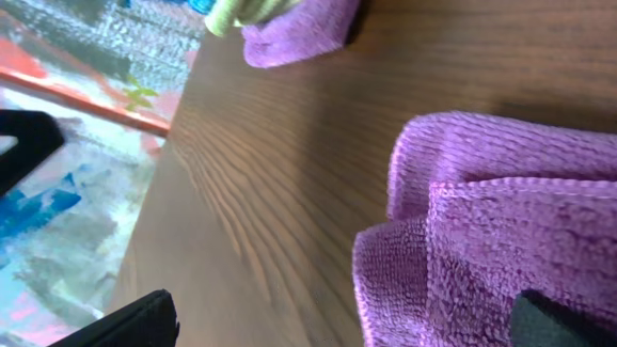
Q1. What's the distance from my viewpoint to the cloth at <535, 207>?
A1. 8.5 cm

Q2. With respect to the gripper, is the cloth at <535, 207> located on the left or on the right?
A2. right

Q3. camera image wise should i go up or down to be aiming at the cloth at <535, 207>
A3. up

